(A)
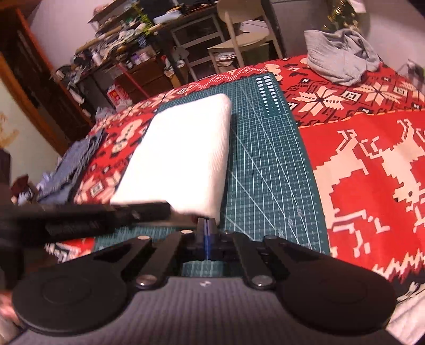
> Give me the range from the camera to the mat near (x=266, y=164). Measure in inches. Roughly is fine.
Maybe 9 inches.
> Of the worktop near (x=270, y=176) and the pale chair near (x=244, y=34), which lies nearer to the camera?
That's the worktop.
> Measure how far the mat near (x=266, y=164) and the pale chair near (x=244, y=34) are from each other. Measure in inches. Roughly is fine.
Roughly 54 inches in a straight line.
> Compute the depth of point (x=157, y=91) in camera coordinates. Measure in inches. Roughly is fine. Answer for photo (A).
70 inches or so.
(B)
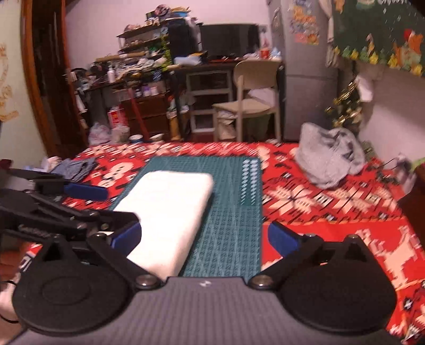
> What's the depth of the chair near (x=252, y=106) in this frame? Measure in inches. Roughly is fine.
I'd estimate 49 inches.
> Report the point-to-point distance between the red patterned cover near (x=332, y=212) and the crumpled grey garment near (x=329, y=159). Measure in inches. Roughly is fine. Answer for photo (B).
About 6 inches, straight-line.
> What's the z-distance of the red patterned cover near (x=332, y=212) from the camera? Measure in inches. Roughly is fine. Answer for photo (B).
About 12 inches.
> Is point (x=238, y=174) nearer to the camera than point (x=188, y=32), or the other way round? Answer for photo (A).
Point (x=238, y=174).
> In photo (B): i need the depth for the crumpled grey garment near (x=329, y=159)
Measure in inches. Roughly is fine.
The crumpled grey garment near (x=329, y=159) sits about 15 inches away.
